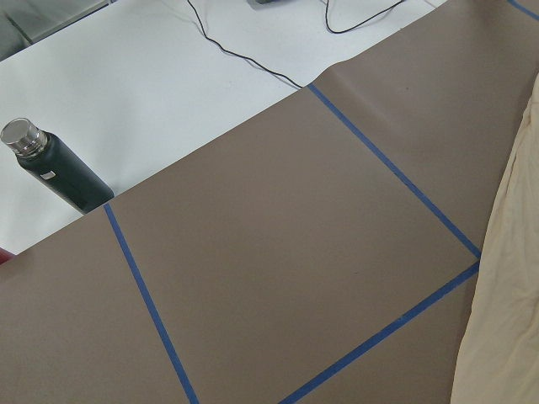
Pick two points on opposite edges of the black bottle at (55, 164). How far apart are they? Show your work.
Actual size ≈ 6.6 cm
Edges: (40, 181), (70, 150)
Size in pixels = √((70 - 40)² + (181 - 150)²) = 43 px
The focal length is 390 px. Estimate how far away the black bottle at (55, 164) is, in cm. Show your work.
Depth = focal length · actual size / size in pixels = 390 · 6.6 / 43 = 59.9 cm
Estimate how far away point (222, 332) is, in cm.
51.1
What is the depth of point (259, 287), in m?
0.532
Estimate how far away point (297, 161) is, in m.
0.618
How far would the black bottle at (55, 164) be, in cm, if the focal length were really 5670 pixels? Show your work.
Depth = focal length · actual size / size in pixels = 5670 · 6.6 / 43 = 870.3 cm
